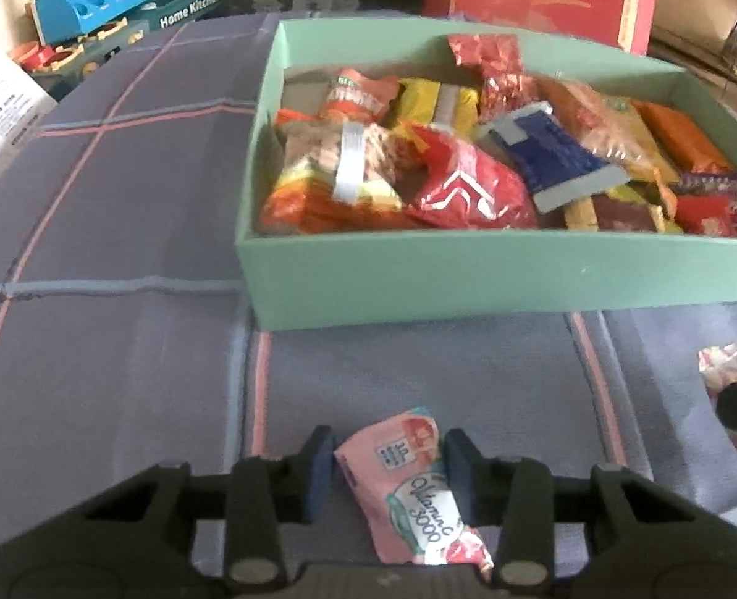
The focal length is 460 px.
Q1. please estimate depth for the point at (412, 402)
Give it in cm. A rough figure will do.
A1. 18

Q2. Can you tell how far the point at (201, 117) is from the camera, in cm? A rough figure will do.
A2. 31

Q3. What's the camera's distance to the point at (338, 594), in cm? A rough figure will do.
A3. 5

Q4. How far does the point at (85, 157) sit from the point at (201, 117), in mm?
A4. 94

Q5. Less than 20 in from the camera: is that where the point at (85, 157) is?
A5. yes

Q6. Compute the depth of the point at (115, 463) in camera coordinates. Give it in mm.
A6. 161

